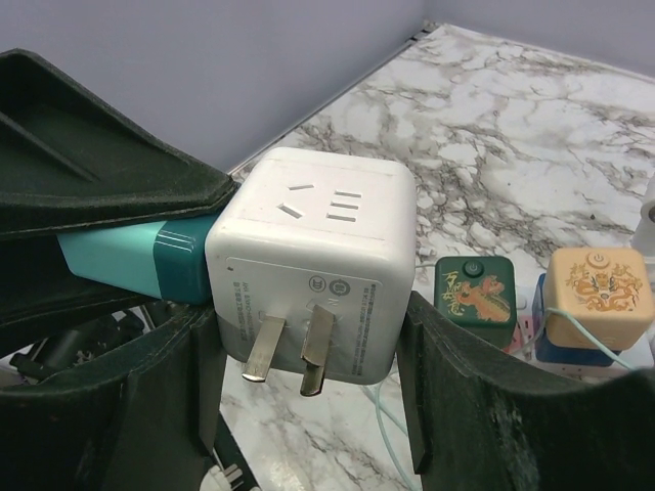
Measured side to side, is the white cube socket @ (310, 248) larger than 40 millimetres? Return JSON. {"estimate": true}
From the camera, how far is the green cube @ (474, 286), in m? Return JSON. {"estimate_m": 0.291}
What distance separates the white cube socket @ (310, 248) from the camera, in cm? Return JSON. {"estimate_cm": 10.1}
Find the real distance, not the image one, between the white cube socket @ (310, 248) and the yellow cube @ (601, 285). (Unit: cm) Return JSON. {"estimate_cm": 25.1}
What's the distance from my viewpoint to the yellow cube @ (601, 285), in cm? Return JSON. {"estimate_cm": 26.7}
